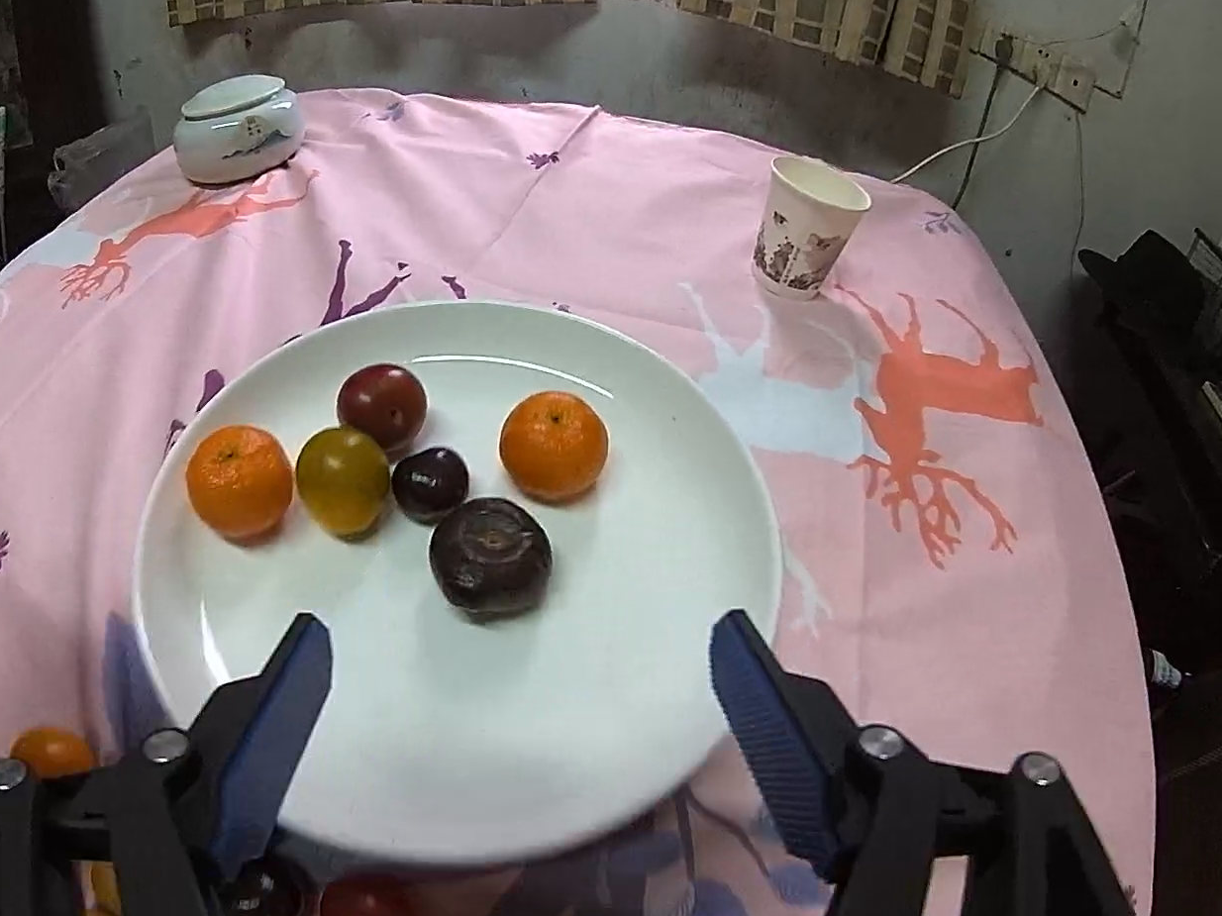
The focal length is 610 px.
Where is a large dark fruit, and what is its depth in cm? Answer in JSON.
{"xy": [489, 559], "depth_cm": 21.6}
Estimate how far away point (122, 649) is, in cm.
20.8
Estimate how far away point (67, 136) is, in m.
1.087
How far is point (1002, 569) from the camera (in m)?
0.234
